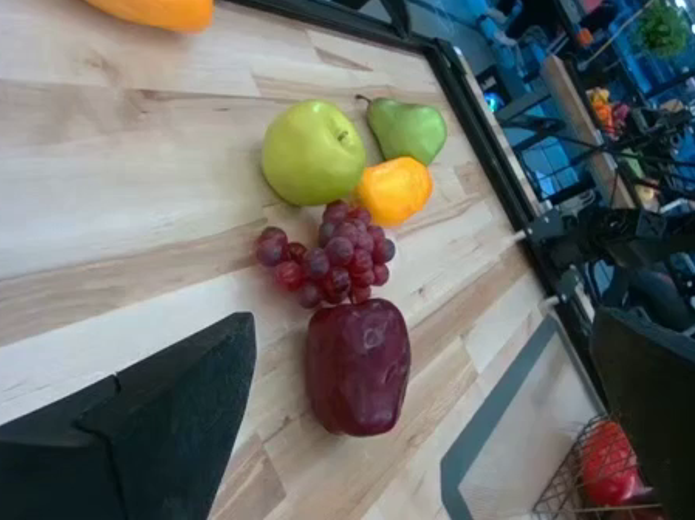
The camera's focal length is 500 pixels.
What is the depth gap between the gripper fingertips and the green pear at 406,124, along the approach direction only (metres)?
approximately 0.419 m
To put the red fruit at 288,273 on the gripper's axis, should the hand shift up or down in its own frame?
down
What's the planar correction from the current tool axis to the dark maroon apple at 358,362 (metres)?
left 0.022 m, down 0.110 m
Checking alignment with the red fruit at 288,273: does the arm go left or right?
left
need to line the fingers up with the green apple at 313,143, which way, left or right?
left
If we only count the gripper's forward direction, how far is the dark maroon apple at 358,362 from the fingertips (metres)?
approximately 0.158 m
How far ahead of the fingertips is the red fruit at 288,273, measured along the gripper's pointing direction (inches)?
approximately 8.0 in
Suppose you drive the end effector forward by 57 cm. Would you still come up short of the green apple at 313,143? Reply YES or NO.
NO
